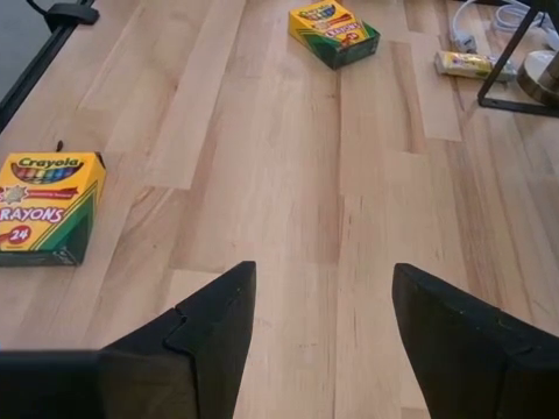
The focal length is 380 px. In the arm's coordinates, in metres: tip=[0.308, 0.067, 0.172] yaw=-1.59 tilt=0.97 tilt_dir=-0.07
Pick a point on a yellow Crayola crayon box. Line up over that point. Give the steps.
Yellow Crayola crayon box: pixel (32, 232)
Going straight down, the gripper lands at: (293, 390)
Error right in the image ~ -0.200 m
Error up in the image ~ 0.100 m
Image right, in the arm's axes = (cos(yaw), sin(yaw)) = (cos(-1.59), sin(-1.59)) = (-0.019, -1.000)
Image up, in the arm's axes = (-sin(yaw), cos(yaw)) = (1.000, -0.019)
Move = error right * image right + error up * image up = -0.200 * (-0.019, -1.000) + 0.100 * (1.000, -0.019) = (0.104, 0.198) m
New position = tip + move = (0.308, 0.067) + (0.104, 0.198) = (0.412, 0.265) m
Length of the move = sqrt(0.104**2 + 0.198**2) = 0.224 m
Lined up before moving (within 0.02 m)? 0.224 >= 0.02, so no
